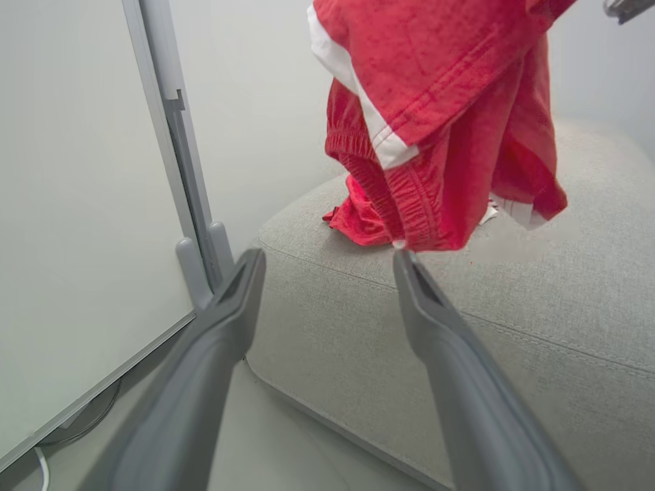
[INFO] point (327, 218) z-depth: 16.5 inches
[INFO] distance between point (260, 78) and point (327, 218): 18.1 inches
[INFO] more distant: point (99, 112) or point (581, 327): point (99, 112)
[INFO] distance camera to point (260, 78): 27.9 inches
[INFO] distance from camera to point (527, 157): 7.5 inches
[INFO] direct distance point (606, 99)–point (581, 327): 40.4 inches
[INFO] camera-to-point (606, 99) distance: 35.9 inches
